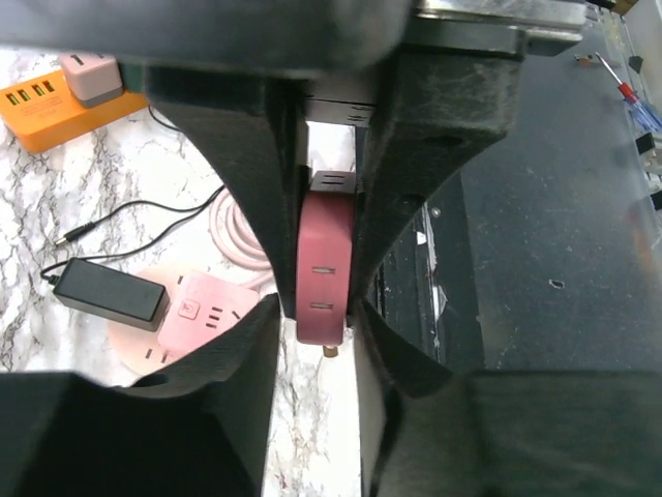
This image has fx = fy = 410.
Answer: to be horizontally centred in the photo, the orange power strip moves right.
With the camera unmoved, the horizontal direction the black adapter must move in to be centred is right.
the on-screen vertical direction for getting the orange power strip to the black adapter is down
